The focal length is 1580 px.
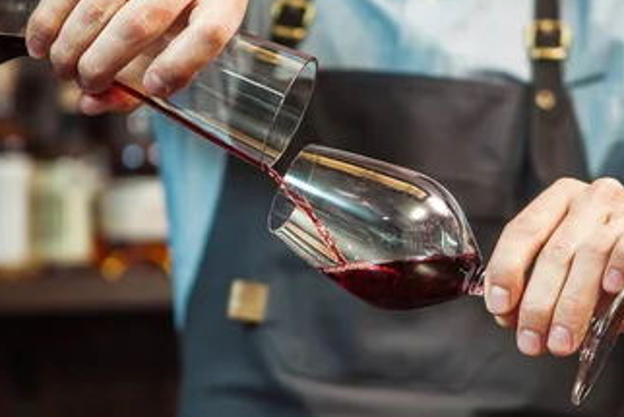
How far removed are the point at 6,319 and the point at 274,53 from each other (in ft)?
4.88

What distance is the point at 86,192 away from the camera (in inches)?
82.8

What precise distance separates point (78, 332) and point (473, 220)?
99 centimetres

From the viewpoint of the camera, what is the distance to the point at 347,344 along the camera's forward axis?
1.47 m

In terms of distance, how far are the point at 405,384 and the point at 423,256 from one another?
55cm

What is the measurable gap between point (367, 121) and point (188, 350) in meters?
0.28

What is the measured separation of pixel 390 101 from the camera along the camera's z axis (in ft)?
4.93

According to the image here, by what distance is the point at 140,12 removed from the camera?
938mm

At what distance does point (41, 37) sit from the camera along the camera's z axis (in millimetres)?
954

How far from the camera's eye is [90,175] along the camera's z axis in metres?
2.15

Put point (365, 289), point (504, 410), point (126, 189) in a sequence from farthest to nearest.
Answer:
point (126, 189), point (504, 410), point (365, 289)

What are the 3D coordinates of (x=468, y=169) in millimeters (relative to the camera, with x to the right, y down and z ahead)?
(148, -37, 1499)

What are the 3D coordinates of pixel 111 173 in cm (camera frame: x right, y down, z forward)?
(-29, -5, 226)

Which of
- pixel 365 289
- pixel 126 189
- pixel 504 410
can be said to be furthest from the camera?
pixel 126 189

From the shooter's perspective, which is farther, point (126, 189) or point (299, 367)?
point (126, 189)

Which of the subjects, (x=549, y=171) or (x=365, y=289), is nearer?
(x=365, y=289)

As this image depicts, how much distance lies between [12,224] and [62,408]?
1.19ft

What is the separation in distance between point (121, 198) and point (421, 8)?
653 mm

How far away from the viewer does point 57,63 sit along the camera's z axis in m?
0.95

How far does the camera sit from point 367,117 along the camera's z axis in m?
1.50

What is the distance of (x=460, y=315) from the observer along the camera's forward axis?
146cm

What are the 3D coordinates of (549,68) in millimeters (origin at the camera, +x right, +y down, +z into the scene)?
(228, -134, 1513)
